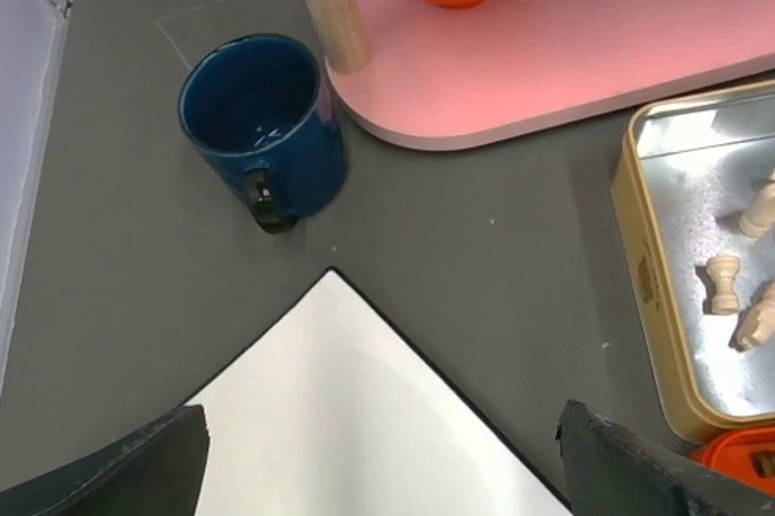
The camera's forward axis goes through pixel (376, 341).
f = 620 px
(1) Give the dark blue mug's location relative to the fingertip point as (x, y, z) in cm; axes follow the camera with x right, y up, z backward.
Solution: -8.1, 17.1, -27.0
